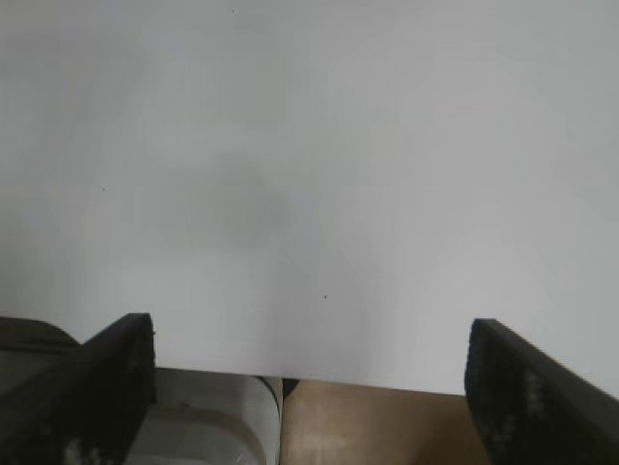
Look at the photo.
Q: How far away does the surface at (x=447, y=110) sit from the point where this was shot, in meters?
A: 0.314 meters.
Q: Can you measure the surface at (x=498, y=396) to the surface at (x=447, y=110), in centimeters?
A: 24.1 centimeters.
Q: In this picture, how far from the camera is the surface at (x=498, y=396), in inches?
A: 4.2 inches.
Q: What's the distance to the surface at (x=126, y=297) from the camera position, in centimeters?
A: 32.4 centimeters.
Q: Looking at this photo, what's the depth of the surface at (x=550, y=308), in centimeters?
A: 31.3 centimeters.
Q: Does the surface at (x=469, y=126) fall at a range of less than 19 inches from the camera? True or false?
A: True.
